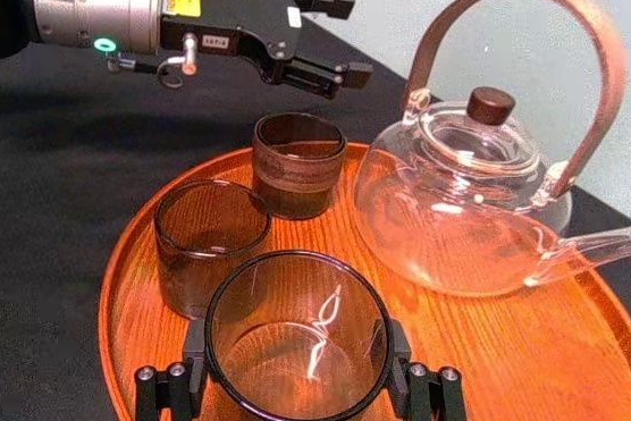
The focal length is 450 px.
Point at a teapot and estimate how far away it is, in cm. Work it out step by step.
Pixel: (463, 208)
Endpoints: (370, 148), (606, 131)
Size in pixels = √((606 - 370)² + (148 - 131)²) = 237 px
Physical size ≈ 13.8 cm
Depth = focal length × physical size / size in pixels = 450 × 13.8 / 237 = 26.2 cm
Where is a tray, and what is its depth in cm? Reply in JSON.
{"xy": [546, 358], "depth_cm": 26.9}
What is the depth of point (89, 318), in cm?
26.6
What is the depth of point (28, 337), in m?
0.25
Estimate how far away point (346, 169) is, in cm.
41.2
